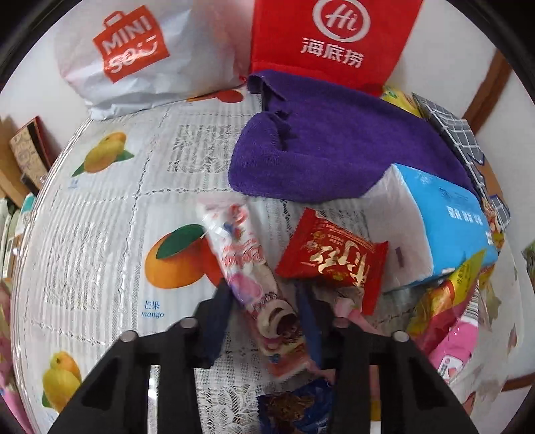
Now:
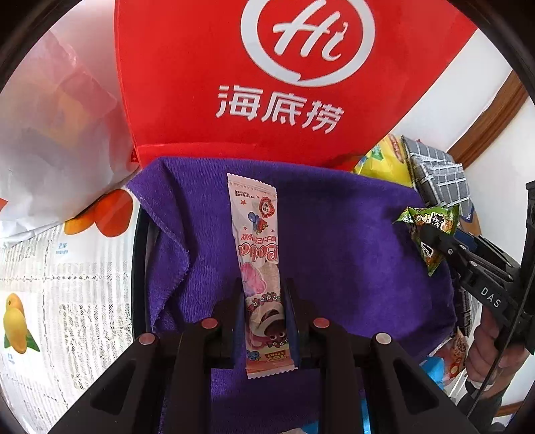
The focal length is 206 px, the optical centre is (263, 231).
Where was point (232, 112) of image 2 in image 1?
[309, 51]
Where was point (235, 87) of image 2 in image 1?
[310, 39]
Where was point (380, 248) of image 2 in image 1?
[404, 141]
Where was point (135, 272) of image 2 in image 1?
[264, 96]
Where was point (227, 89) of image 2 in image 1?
[307, 40]
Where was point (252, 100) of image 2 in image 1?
[319, 46]
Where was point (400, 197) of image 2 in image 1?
[414, 121]
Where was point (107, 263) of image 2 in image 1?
[229, 111]
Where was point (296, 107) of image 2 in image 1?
[339, 52]
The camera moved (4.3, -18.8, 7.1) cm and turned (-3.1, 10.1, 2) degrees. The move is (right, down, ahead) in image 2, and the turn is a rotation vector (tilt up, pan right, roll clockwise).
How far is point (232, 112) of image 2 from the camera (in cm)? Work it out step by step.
Match in image 1: (309, 51)
Lens distortion: too large to triangulate
Depth ≈ 12.7 cm
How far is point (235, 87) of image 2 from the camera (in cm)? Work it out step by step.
Match in image 1: (310, 39)
Lens distortion: too large to triangulate
Depth ≈ 10.8 cm
